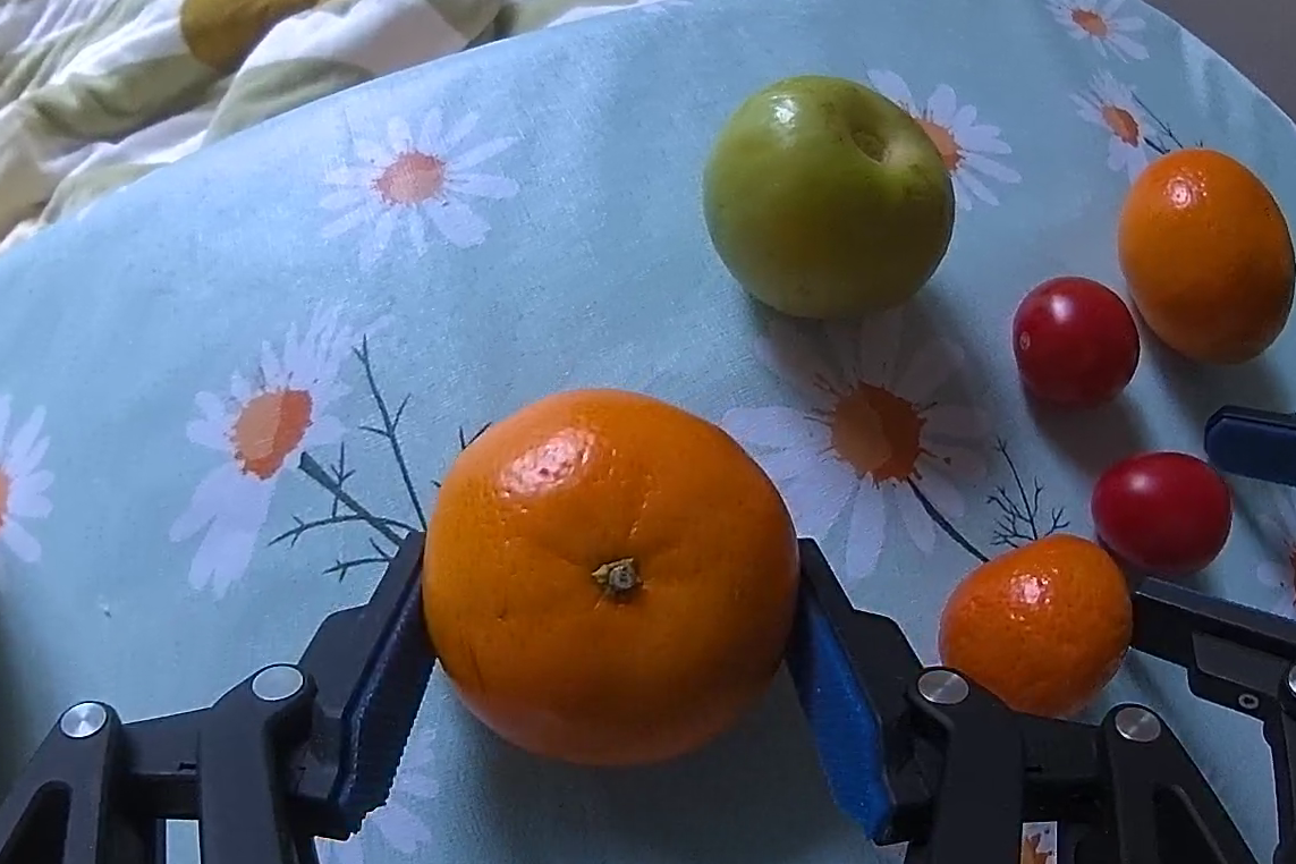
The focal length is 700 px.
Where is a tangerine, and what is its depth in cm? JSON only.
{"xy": [608, 556], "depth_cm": 8.6}
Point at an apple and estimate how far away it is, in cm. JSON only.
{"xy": [829, 192], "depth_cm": 11.8}
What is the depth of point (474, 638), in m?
0.086
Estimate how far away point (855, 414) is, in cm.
14.5
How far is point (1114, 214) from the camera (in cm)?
17.5
